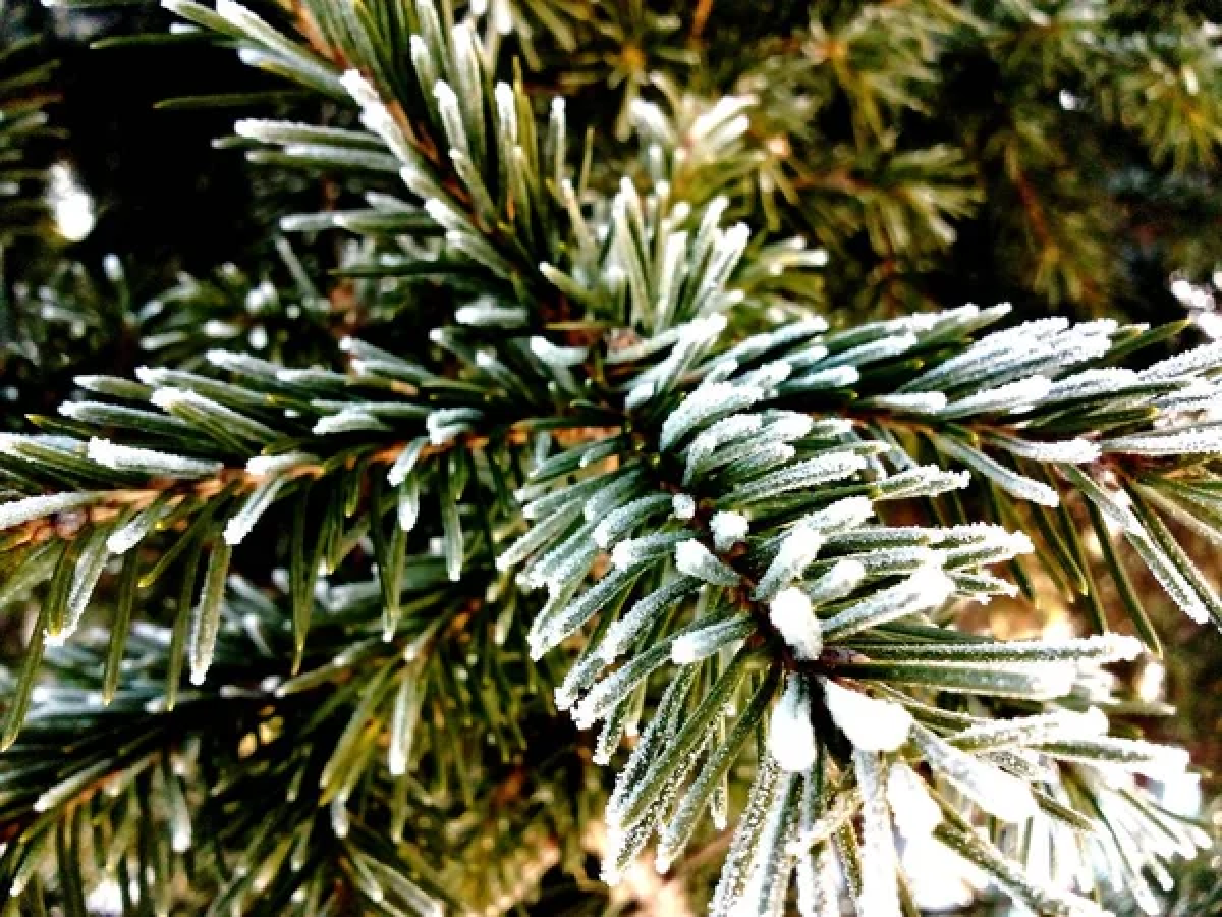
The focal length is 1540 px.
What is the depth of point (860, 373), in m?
0.186
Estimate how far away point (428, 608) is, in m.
0.218
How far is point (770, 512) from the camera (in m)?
0.166
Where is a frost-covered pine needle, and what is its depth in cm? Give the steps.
Position in the image: (149, 461)
Edge pixels: (86, 451), (218, 471)
Size in pixels = sqrt((218 - 86)**2 + (471 - 451)**2) = 134 px
Actual size ~ 1.5 cm
Distance from the camera = focal length * actual size / size in pixels = 1540 * 1.5 / 134 = 17.2 cm
